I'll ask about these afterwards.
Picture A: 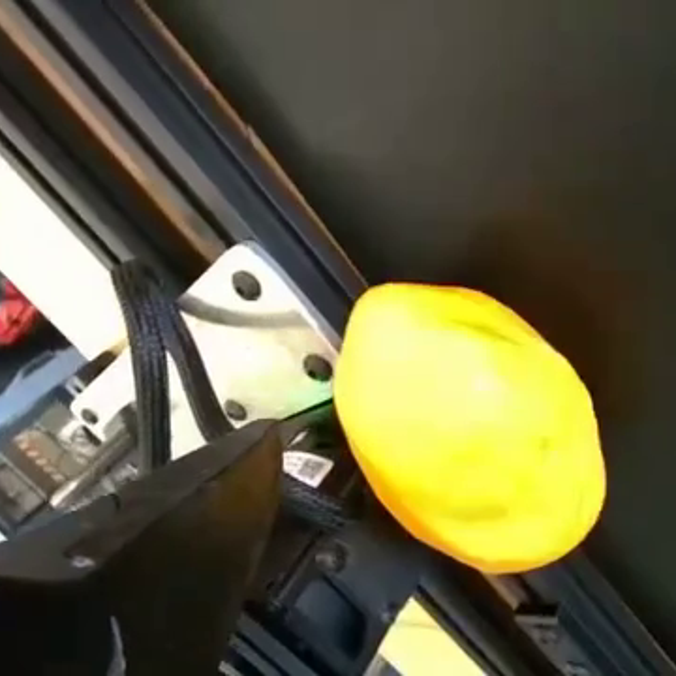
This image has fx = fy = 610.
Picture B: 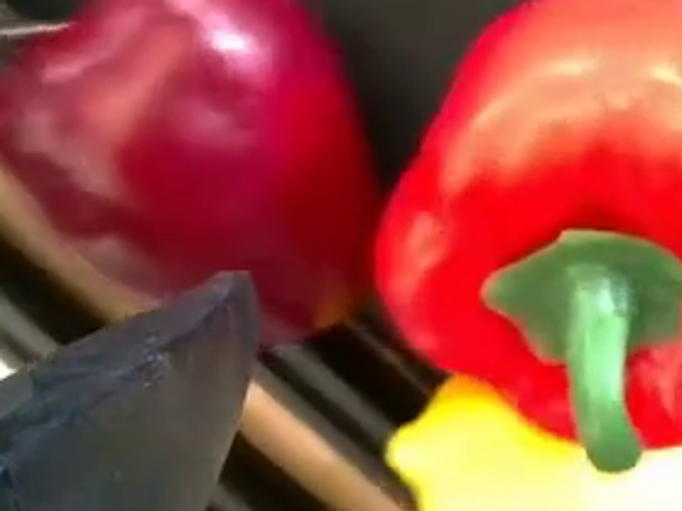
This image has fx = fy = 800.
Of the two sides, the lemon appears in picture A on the right.
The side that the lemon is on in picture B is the right.
